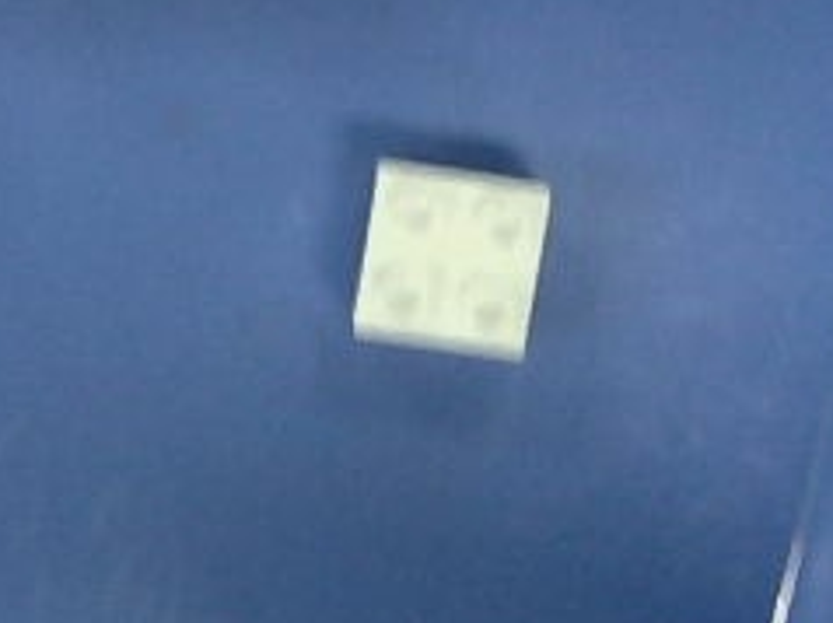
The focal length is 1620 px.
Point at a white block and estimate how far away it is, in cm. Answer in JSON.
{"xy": [453, 246], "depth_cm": 30.1}
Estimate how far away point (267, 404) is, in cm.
32.4
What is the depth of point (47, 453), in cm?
32.5
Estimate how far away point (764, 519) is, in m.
0.330
